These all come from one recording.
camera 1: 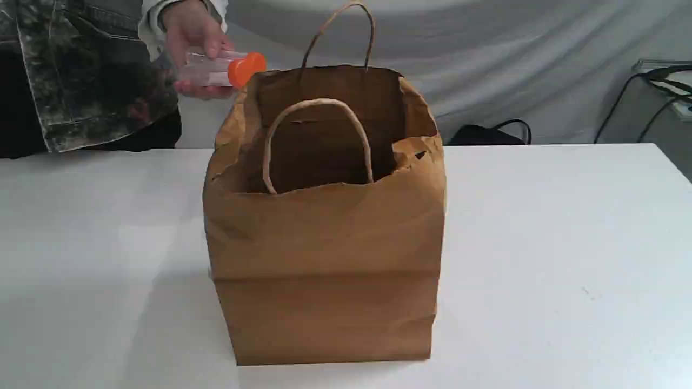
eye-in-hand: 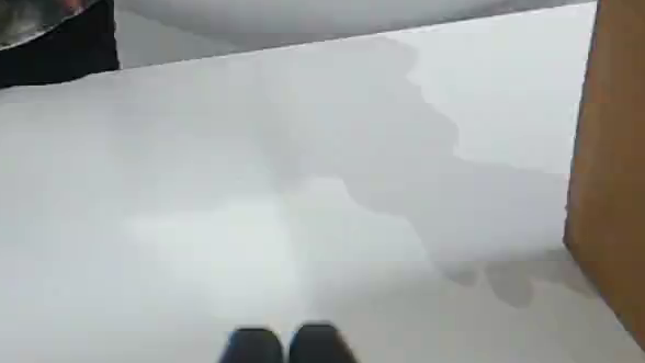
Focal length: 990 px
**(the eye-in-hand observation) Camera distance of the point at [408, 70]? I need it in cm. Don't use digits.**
sixty-five centimetres

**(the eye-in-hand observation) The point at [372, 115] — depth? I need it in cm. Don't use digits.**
sixty centimetres

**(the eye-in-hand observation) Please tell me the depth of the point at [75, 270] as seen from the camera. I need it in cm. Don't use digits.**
forty-eight centimetres

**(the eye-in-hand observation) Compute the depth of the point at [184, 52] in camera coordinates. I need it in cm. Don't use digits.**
one hundred thirty-eight centimetres

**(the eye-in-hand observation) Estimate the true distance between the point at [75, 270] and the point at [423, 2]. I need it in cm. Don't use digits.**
one hundred centimetres

